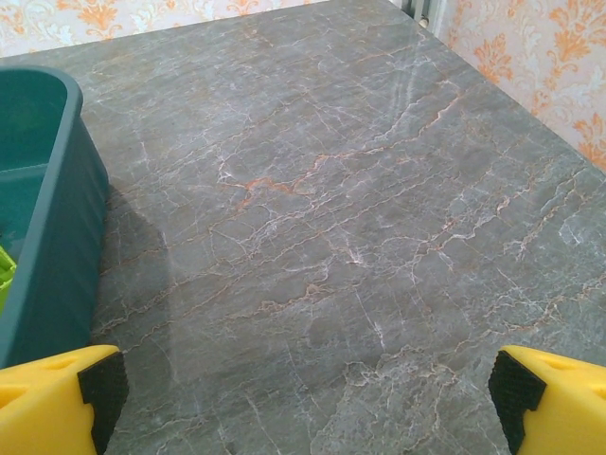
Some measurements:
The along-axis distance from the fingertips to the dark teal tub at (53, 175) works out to 3 inches.
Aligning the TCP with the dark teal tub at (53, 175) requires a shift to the left.
